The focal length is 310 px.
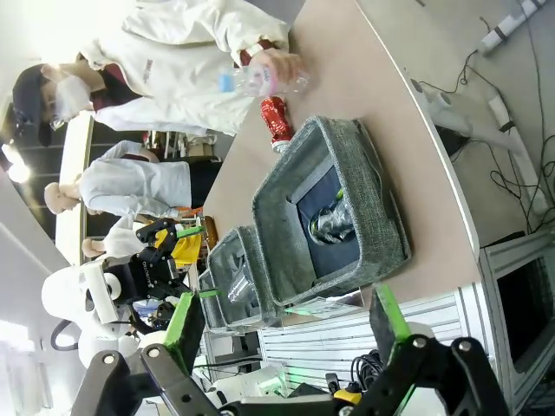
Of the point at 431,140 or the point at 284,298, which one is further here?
the point at 284,298

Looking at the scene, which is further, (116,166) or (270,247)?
(116,166)

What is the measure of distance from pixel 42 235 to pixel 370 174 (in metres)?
4.088

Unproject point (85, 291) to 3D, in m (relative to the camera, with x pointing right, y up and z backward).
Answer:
(-0.293, -0.118, -0.404)

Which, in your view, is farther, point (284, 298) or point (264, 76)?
point (284, 298)

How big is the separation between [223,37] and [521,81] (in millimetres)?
1021

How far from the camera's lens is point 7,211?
84.85 inches

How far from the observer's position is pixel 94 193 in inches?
53.98

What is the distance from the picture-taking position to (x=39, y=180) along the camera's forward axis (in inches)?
145.75

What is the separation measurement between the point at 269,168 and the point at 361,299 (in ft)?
1.351

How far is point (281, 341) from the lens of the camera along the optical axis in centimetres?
107.0

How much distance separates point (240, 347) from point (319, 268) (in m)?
2.385

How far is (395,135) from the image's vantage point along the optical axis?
1.274 ft

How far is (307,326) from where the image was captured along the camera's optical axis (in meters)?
0.896

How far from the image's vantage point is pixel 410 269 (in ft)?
1.239

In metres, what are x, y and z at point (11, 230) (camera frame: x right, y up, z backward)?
(-2.563, -0.163, -2.229)

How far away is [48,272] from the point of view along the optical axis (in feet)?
10.456

